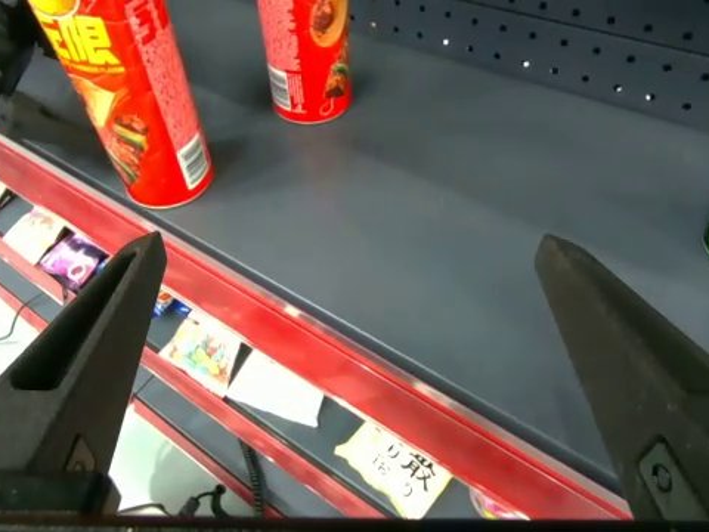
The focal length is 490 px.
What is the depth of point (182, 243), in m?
0.32
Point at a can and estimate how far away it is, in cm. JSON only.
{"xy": [111, 36], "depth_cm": 24.0}
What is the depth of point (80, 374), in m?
0.08
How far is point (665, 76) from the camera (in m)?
0.36
